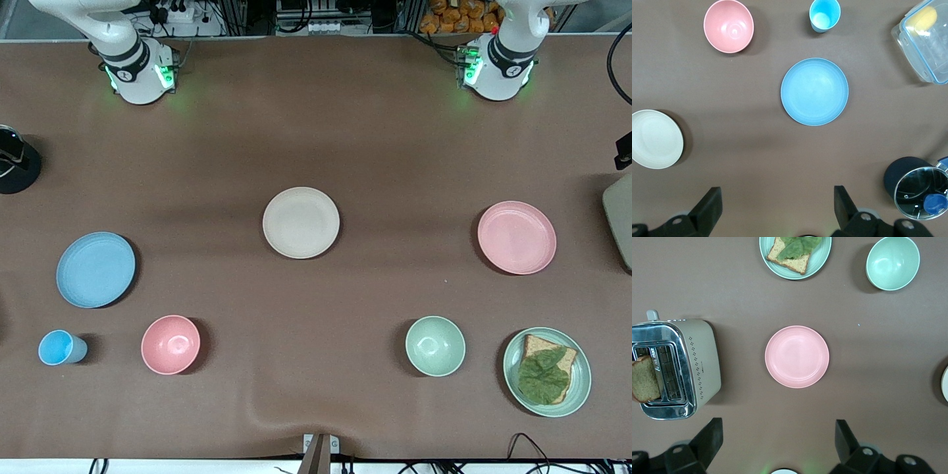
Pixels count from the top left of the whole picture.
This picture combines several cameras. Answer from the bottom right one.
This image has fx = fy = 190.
### the pale pink plate at x=797, y=356, width
A. 20.1 cm
B. 9.6 cm
C. 42.2 cm
A

### please estimate depth for the pale pink plate at x=797, y=356
A. 214.7 cm
B. 32.7 cm
C. 61.2 cm
D. 114.6 cm
C

